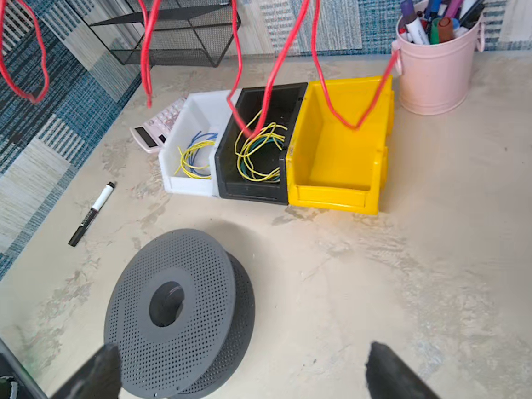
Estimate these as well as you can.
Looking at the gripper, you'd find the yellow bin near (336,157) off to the right in this shot.
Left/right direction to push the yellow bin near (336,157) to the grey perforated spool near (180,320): left.
